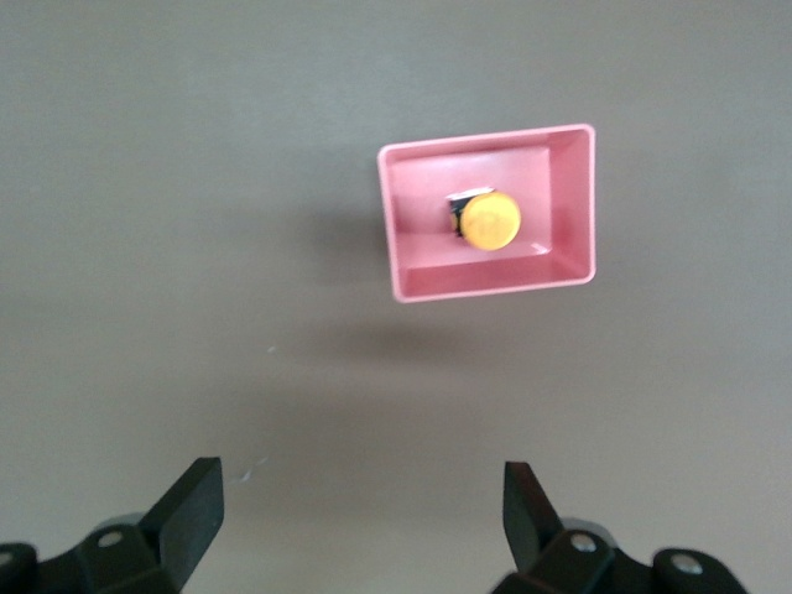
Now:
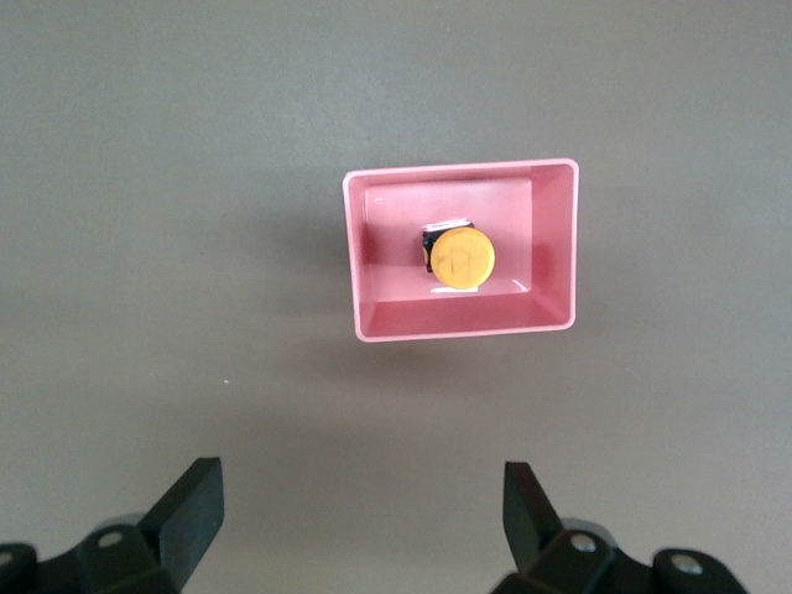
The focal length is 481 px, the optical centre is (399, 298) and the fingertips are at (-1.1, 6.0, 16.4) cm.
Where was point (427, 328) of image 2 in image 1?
[459, 288]
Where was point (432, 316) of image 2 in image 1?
[463, 277]
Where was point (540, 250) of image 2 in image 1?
[559, 213]
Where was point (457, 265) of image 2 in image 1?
[486, 227]
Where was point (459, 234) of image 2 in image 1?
[487, 198]
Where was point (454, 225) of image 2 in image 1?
[479, 193]
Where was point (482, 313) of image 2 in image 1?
[508, 273]
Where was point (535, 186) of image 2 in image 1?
[553, 152]
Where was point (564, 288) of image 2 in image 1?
[584, 247]
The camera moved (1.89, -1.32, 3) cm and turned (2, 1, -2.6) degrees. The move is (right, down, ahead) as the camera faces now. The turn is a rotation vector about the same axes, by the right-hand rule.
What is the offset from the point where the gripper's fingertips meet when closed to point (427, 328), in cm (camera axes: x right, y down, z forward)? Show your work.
Same point in image 1: (459, 288)
Lens distortion: small
With the camera's turn undone = (459, 288) rotated by (-2, -1, 2.6) degrees = (451, 307)
Disparity in x = 451 - 427 = 24 px
Pixels from centre = 451 - 399 = 52 px
Depth = (focal length * move right - pixels from centre * move ahead) / disparity = (481 * 1.89 - 52 * 3) / 24 = (909.09 - 156) / 24 = 753.09 / 24 = 31.4 cm
Right of the camera = (x - centre x) * depth / focal length = (427 - 399) * 31.4 / 481 = 1.8 cm
Down from the camera = (y - centre y) * depth / focal length = (328 - 298) * 31.4 / 481 = 2.0 cm
Offset = (right, down, depth) - fingertips = (1.8, 2.0, 31.4) - (-1.1, 6.0, 16.4) = (2.9, -4.0, 15.0) cm
Between the fingers? no
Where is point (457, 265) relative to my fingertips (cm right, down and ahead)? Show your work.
Same point in image 1: (486, 227)
Lens distortion: small
With the camera's turn undone = (486, 227) rotated by (-2, -1, 2.6) degrees = (480, 248)
Disparity in x = 480 - 457 = 23 px
Pixels from centre = 480 - 399 = 81 px
Depth = (focal length * move right - pixels from centre * move ahead) / disparity = (481 * 1.89 - 81 * 3) / 23 = (909.09 - 243) / 23 = 666.09 / 23 = 29.0 cm
Right of the camera = (x - centre x) * depth / focal length = (457 - 399) * 29.0 / 481 = 3.5 cm
Down from the camera = (y - centre y) * depth / focal length = (265 - 298) * 29.0 / 481 = -2.0 cm
Offset = (right, down, depth) - fingertips = (3.5, -2.0, 29.0) - (-1.1, 6.0, 16.4) = (4.6, -8.0, 12.6) cm
Between the fingers? no
